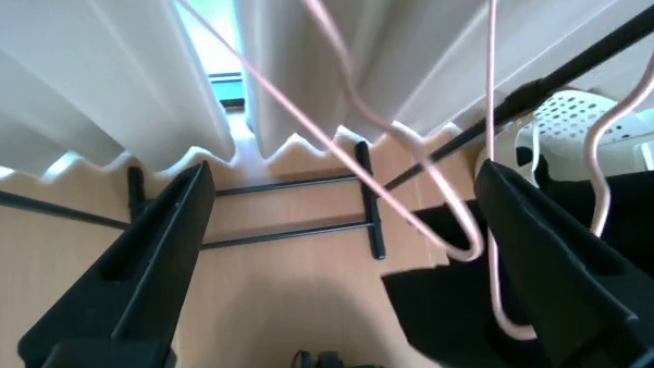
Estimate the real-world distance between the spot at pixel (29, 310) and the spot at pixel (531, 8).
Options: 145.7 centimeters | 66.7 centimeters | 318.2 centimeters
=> 145.7 centimeters
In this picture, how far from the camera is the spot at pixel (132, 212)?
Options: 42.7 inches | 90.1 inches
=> 42.7 inches
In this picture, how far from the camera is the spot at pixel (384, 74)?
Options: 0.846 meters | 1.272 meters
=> 0.846 meters
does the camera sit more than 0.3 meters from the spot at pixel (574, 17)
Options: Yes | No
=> Yes
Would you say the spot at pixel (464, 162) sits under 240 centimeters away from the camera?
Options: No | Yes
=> Yes
